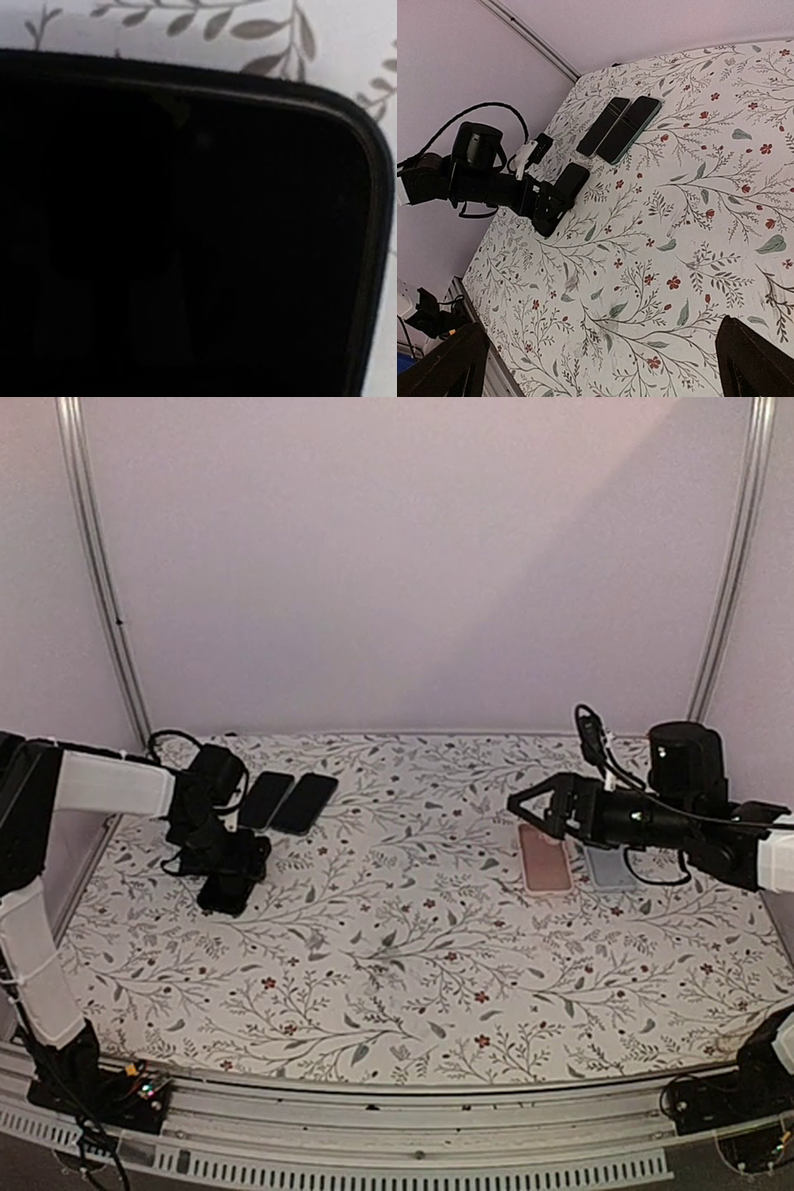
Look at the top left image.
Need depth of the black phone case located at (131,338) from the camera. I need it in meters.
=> The camera is 0.082 meters from the black phone case located at (131,338).
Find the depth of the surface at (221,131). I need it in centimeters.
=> Around 8.1 centimeters.
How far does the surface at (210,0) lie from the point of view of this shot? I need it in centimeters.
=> Roughly 9.0 centimeters from the viewpoint.
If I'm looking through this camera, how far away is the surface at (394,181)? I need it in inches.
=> Depth: 3.5 inches.
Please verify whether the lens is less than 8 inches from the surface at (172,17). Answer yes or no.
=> yes
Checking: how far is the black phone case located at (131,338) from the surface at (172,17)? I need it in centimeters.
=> Straight line: 5.0 centimeters.
